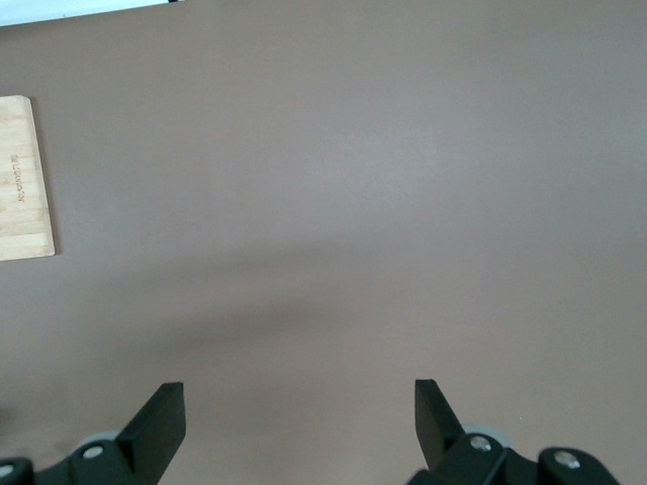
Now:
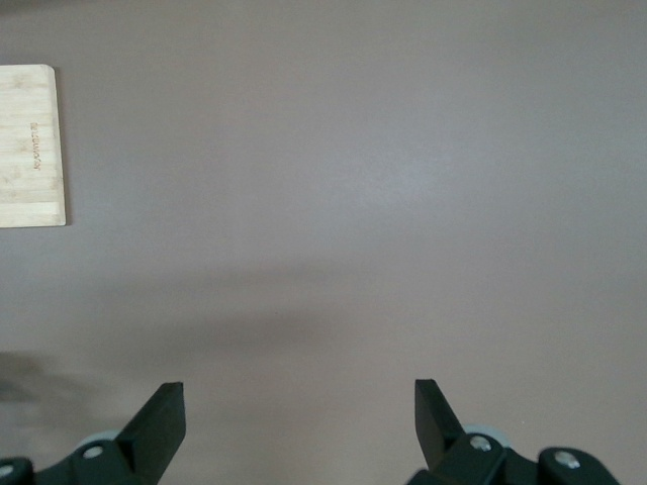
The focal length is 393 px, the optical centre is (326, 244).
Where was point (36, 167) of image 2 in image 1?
[20, 199]
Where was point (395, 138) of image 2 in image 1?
[378, 146]
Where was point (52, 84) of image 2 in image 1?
[29, 115]
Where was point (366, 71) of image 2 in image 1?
[344, 80]
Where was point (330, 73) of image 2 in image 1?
[307, 84]
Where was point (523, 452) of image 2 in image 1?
on the gripper
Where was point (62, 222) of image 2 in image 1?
[51, 252]
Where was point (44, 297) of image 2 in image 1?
[40, 327]
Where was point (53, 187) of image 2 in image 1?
[39, 218]
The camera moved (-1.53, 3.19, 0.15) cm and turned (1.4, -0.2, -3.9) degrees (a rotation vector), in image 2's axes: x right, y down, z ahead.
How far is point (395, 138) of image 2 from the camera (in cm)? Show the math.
In image 1: (378, 146)
Lens distortion: small
With the camera's turn undone = (378, 146) rotated by (-1.4, 0.2, 3.9) degrees = (385, 160)
Disparity in y = 160 − 138 = 22 px
Pixels from centre = 160 − 244 = -84 px
Depth = (focal length × move down − pixels from centre × move ahead) / disparity = (393 × 3.19 − (-84) × 0.15) / 22 = (1253.67 − (-12.6)) / 22 = 1266.27 / 22 = 57.6 cm
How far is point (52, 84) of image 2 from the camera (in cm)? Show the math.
In image 1: (29, 115)
Lens distortion: small
With the camera's turn undone = (29, 115) rotated by (-1.4, 0.2, 3.9) degrees = (43, 106)
Disparity in y = 106 − 84 = 22 px
Pixels from centre = 106 − 244 = -138 px
Depth = (focal length × move down − pixels from centre × move ahead) / disparity = (393 × 3.19 − (-138) × 0.15) / 22 = (1253.67 − (-20.7)) / 22 = 1274.37 / 22 = 57.9 cm
